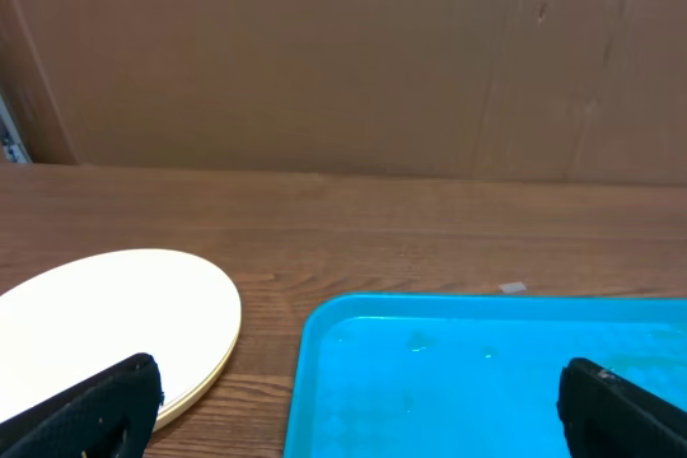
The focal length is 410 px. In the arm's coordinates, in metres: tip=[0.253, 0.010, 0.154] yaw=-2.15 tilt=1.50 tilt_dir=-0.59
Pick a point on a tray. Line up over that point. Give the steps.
Tray: at (428, 368)
Going straight down, the gripper lands: below the picture
Gap right in the picture ≈ 0.057 m
Gap up in the picture ≈ 0.146 m
Picture right, in the arm's axes = (cos(yaw), sin(yaw)) = (cos(-2.15), sin(-2.15)) = (-0.547, -0.837)
Picture up, in the arm's axes = (-sin(yaw), cos(yaw)) = (0.837, -0.547)
Move = gap right · picture right + gap up · picture up = 0.057 · (-0.547, -0.837) + 0.146 · (0.837, -0.547) = (0.091, -0.128) m
Target = tip + move = (0.253, 0.010) + (0.091, -0.128) = (0.344, -0.118) m
Distance to move = √(0.091² + (-0.128)²) = 0.157 m
Already lined up (within 0.02 m)? 0.157 ≥ 0.02, so no
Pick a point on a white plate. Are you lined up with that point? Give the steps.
White plate: at (125, 303)
Going straight down, the gripper lands: below the picture
Gap right in the picture ≈ -0.194 m
Gap up in the picture ≈ 0.208 m
Picture right, in the arm's axes = (cos(yaw), sin(yaw)) = (cos(-2.15), sin(-2.15)) = (-0.547, -0.837)
Picture up, in the arm's axes = (-sin(yaw), cos(yaw)) = (0.837, -0.547)
Move = gap right · picture right + gap up · picture up = -0.194 · (-0.547, -0.837) + 0.208 · (0.837, -0.547) = (0.280, 0.049) m
Target = tip + move = (0.253, 0.010) + (0.280, 0.049) = (0.533, 0.059) m
Distance to move = √(0.280² + 0.049²) = 0.284 m
Lined up (within 0.02 m)? 0.284 ≥ 0.02, so no
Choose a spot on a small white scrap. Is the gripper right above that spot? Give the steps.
Small white scrap: at (515, 286)
Going straight down, the gripper lands: below the picture
Gap right in the picture ≈ 0.157 m
Gap up in the picture ≈ 0.250 m
Picture right, in the arm's axes = (cos(yaw), sin(yaw)) = (cos(-2.15), sin(-2.15)) = (-0.547, -0.837)
Picture up, in the arm's axes = (-sin(yaw), cos(yaw)) = (0.837, -0.547)
Move = gap right · picture right + gap up · picture up = 0.157 · (-0.547, -0.837) + 0.250 · (0.837, -0.547) = (0.123, -0.268) m
Target = tip + move = (0.253, 0.010) + (0.123, -0.268) = (0.376, -0.258) m
Distance to move = √(0.123² + (-0.268)²) = 0.295 m
Lined up (within 0.02 m)? 0.295 ≥ 0.02, so no
